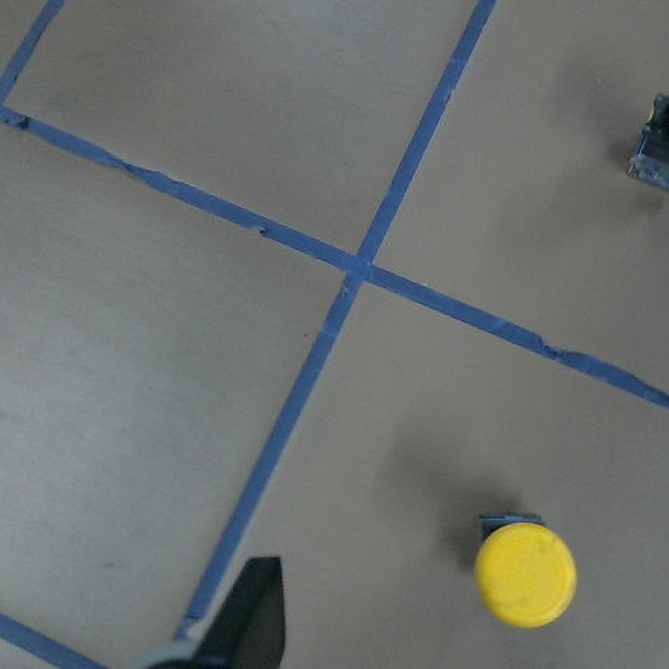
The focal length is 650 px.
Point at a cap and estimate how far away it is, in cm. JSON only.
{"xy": [526, 570], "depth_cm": 25.1}
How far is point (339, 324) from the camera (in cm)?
34.9
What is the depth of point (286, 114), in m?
0.373
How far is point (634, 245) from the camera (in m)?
0.353
